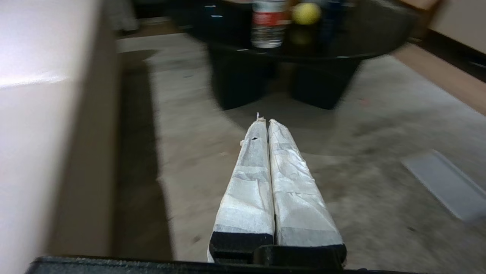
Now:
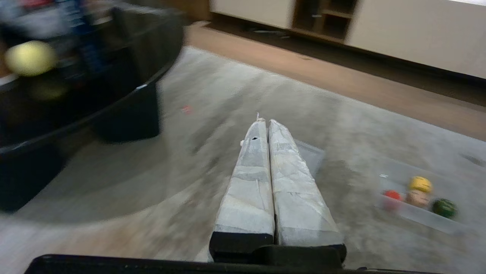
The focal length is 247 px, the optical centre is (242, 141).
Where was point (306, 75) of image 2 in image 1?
hidden
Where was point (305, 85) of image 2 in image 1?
hidden
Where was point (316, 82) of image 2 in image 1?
hidden
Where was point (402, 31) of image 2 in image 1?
hidden
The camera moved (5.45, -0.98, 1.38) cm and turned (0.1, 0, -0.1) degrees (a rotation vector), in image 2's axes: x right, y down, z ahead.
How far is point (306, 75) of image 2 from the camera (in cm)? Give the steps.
Match in image 1: hidden, so can't triangulate
Estimated depth: about 140.3 cm
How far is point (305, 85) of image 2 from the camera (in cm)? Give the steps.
Match in image 1: hidden, so can't triangulate
Estimated depth: about 132.6 cm
